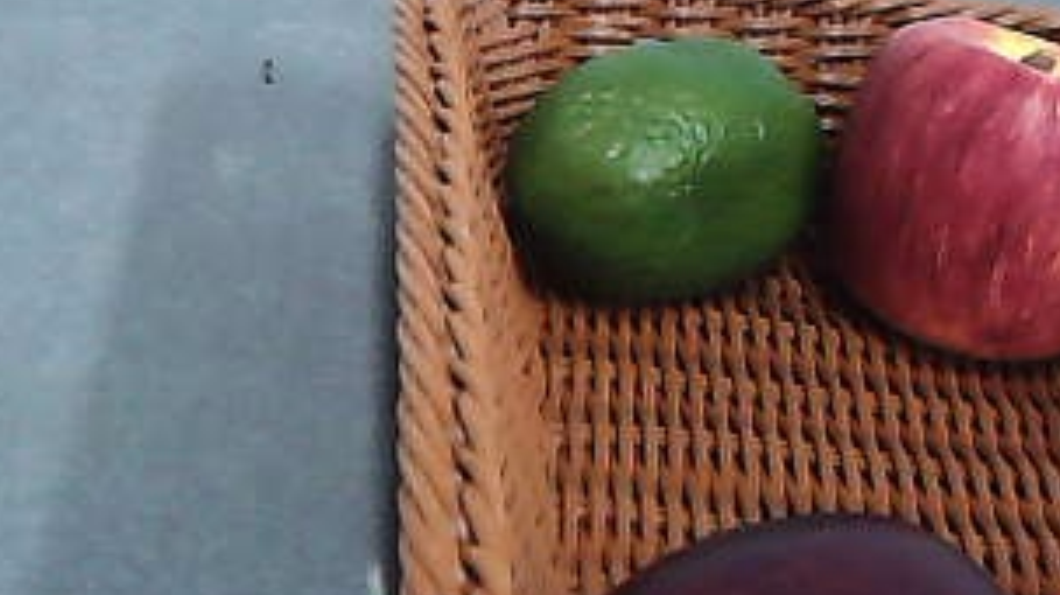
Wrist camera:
The physical width of the green fruit comes out to 7.2cm.
The 3D distance between the wicker basket at (571,435) and the red-yellow apple at (1009,166) comes to 10.6cm.
